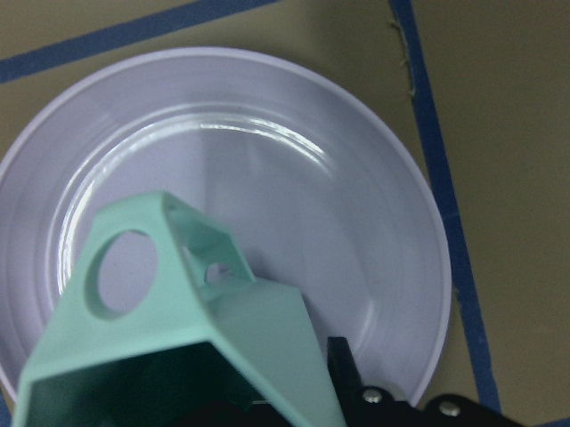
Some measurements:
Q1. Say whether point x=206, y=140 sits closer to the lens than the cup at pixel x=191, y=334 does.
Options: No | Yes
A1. No

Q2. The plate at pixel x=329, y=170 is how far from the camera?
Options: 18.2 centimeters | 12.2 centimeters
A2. 18.2 centimeters

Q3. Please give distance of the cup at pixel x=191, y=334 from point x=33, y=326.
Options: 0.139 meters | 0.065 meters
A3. 0.139 meters

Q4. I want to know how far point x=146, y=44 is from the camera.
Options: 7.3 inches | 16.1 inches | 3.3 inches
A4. 7.3 inches

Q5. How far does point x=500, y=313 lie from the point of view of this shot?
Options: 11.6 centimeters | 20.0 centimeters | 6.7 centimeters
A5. 20.0 centimeters

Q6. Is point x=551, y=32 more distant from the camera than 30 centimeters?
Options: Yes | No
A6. No

